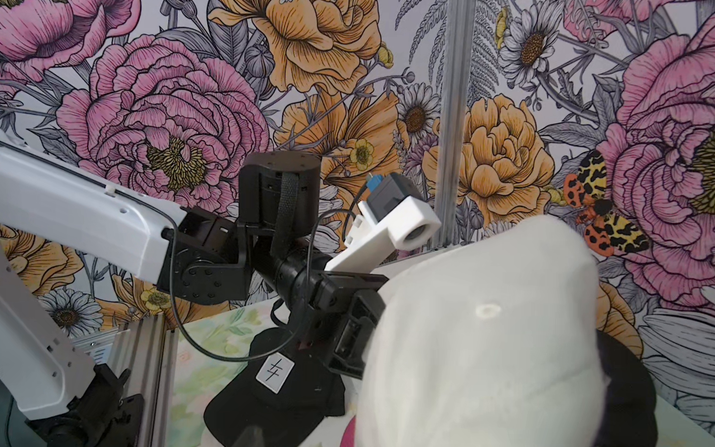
Query: Need the closer of the surface at (x=437, y=197) and the surface at (x=96, y=339) to the camera. Tell me briefly.
Result: The nearer one is the surface at (x=96, y=339).
Query: Give me the range from the camera to the surface at (x=402, y=14). Tell me briefly.
Result: About 64.9 centimetres from the camera.
Query: How far from the camera would you say the surface at (x=55, y=203) is? Tell me briefly.
Result: Approximately 24.8 centimetres.
Query: In three-dimensional space, how far apart are the surface at (x=55, y=203) and the surface at (x=402, y=14)? Tell me briefly.
Result: That's roughly 61.9 centimetres.
Query: the depth at the surface at (x=189, y=53)? Tell me briefly.
Result: Its depth is about 53.9 centimetres.
Query: Looking at this photo, what's the depth of the surface at (x=611, y=323)? Tell me briefly.
Result: 52.9 centimetres or so.
